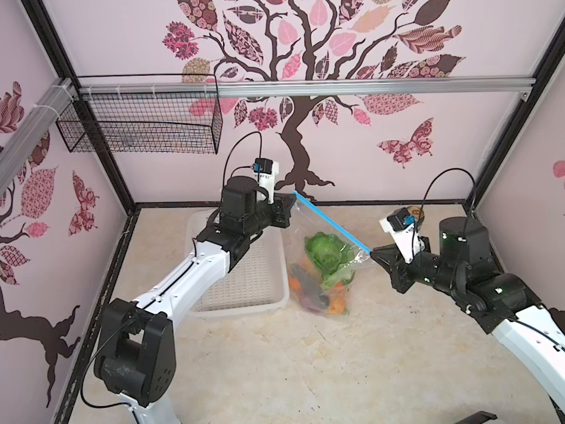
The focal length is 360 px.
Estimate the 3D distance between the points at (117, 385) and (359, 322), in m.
0.636
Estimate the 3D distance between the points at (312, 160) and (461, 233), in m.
0.700
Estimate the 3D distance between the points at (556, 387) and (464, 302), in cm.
14.3
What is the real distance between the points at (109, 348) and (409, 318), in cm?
75.3
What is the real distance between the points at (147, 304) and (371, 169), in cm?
90.3
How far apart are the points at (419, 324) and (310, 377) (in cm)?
32.5
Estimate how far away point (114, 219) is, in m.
1.207
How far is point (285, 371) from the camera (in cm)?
88.7
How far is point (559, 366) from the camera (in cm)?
44.4
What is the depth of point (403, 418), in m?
0.813
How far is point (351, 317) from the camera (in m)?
0.968
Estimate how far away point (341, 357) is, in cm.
90.9
